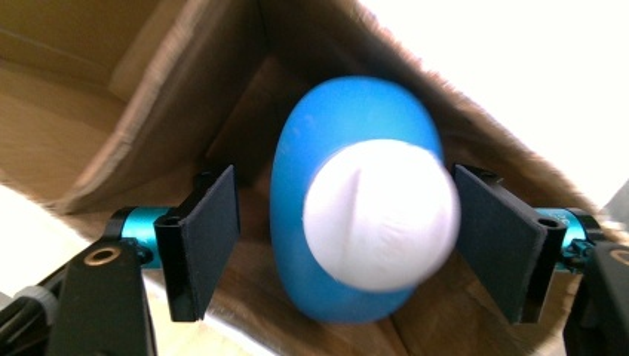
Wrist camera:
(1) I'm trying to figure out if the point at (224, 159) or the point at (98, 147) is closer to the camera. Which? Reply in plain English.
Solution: That would be the point at (98, 147).
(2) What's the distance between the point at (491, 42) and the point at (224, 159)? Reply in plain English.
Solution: About 23cm apart.
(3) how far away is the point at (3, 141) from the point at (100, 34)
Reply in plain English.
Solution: 14cm or so.
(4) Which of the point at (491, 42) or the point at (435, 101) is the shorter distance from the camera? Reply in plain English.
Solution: Should be the point at (435, 101).
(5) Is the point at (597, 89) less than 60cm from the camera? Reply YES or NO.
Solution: YES
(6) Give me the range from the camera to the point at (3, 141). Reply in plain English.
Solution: I'd estimate 10cm.
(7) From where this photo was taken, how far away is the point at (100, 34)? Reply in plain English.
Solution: Somewhere near 21cm.
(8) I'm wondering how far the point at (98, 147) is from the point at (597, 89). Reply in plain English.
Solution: I get 35cm.
